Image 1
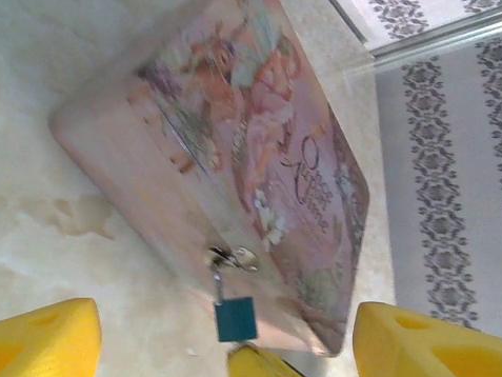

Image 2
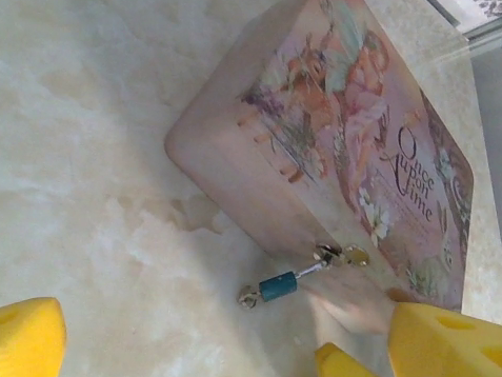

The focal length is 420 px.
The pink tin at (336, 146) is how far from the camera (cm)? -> Looks like 25 centimetres.
